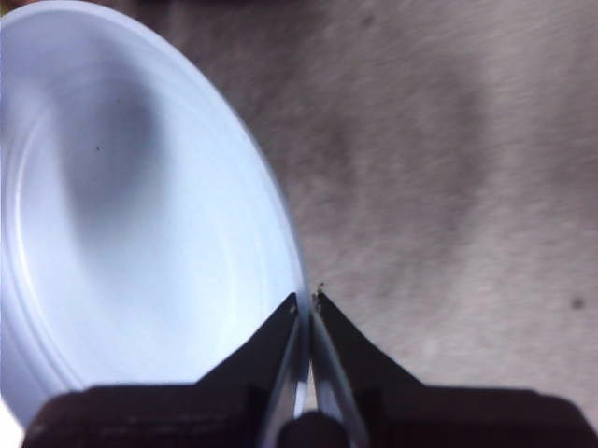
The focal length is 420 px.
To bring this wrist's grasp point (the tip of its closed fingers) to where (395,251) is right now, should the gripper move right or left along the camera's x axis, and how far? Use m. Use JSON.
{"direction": "right", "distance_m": 0.046}

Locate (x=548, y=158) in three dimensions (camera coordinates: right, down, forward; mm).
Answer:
(107, -28, 186)

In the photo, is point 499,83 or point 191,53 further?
point 191,53

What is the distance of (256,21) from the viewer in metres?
0.258

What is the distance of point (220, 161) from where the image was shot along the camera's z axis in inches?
6.14

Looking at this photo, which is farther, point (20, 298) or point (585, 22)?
point (20, 298)

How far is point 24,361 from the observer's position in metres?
0.199

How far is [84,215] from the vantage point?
19.6cm

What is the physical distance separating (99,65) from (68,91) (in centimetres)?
2.3

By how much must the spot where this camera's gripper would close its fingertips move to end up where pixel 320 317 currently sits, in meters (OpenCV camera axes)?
(0.003, -0.005, -0.013)

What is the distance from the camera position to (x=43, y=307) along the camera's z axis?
0.206 meters

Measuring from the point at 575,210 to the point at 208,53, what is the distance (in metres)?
0.227

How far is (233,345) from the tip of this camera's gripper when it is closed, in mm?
59

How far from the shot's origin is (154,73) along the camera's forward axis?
0.154m

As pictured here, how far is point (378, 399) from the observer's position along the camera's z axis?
0.194ft

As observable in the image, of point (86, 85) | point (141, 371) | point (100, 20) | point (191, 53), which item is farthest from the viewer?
point (191, 53)

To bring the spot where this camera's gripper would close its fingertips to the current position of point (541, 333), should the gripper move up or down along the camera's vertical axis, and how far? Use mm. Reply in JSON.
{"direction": "down", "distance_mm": 20}

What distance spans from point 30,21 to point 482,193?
198 millimetres

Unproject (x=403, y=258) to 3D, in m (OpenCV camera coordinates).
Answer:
(0.050, 0.018, 0.218)

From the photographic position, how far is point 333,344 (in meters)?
0.095

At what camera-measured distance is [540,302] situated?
0.620 ft

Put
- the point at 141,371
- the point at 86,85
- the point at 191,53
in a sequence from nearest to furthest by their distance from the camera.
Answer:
the point at 86,85
the point at 141,371
the point at 191,53

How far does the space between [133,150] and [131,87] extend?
27mm

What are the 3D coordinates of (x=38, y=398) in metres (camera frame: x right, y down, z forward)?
(-0.123, 0.081, 0.194)

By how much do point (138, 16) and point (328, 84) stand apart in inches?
6.51

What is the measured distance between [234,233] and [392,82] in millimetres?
119

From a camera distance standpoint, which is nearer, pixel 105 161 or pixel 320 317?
pixel 320 317
